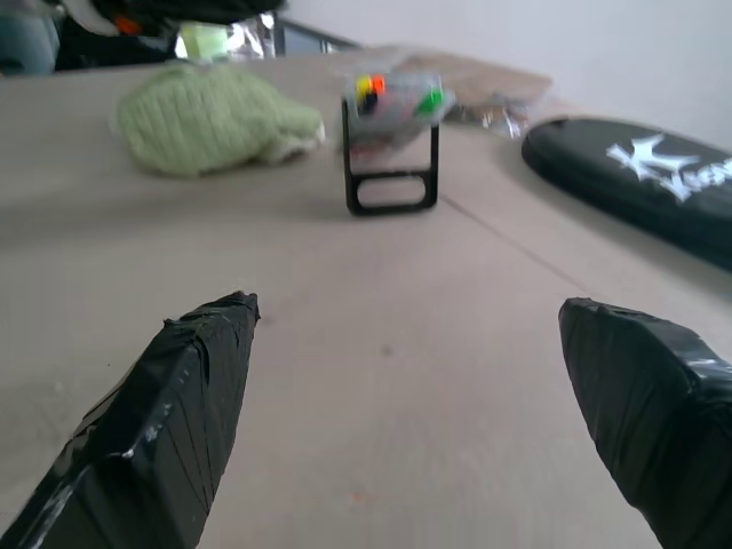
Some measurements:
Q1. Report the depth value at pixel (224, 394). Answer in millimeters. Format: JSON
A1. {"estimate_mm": 81}

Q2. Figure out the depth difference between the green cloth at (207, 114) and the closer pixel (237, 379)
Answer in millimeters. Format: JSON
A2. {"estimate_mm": 281}

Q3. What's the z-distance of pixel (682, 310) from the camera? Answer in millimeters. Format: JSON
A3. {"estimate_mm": 274}

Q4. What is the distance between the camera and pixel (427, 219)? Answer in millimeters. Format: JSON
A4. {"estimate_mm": 342}

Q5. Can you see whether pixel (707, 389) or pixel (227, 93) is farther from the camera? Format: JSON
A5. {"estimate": "pixel (227, 93)"}

